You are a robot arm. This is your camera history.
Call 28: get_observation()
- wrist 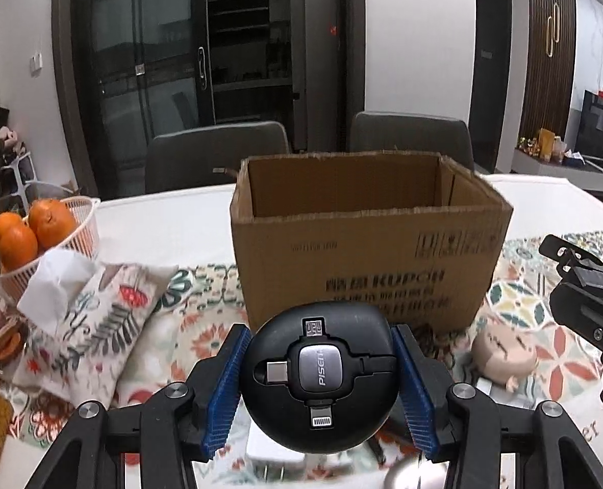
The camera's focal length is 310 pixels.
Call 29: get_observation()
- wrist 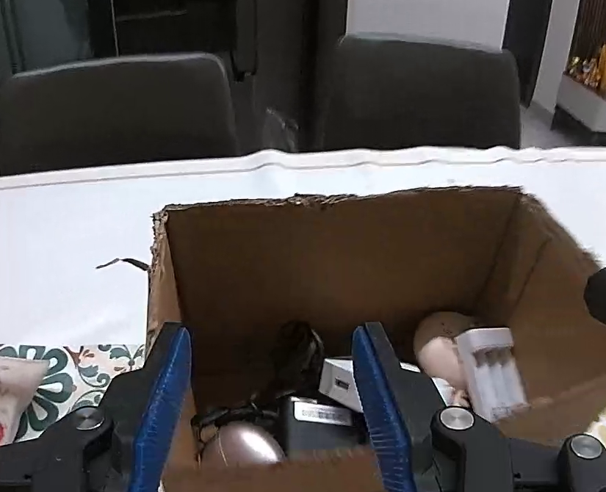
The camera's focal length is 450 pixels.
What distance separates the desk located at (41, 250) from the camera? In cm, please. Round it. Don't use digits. forty-two centimetres
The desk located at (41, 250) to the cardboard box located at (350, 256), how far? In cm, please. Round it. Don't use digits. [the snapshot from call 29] thirty-four centimetres
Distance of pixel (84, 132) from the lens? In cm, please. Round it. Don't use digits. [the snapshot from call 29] fifty-eight centimetres
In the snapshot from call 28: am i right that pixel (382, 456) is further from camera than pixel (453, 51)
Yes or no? no
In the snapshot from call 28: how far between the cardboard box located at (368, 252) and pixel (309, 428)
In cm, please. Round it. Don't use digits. sixteen centimetres
